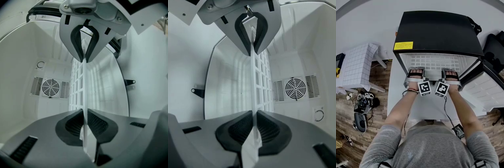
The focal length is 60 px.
depth of the spot at <246, 81>
Use a full sentence. The camera sees the spot at <246, 81> at a depth of 33 centimeters.
Along the optical axis, what's the offset from the spot at <228, 59> to the spot at <243, 65>? Use a full sentence. Relative to the camera, the spot at <243, 65> is deeper than the spot at <228, 59> by 7 centimeters.
Camera distance of the spot at <298, 88>? Tell me briefly. The camera depth at the spot at <298, 88> is 20 centimeters.
Determine whether the spot at <303, 68> or the spot at <246, 79> is closer to the camera. Use a full sentence. Between the spot at <303, 68> and the spot at <246, 79>, the lens is nearest to the spot at <303, 68>.
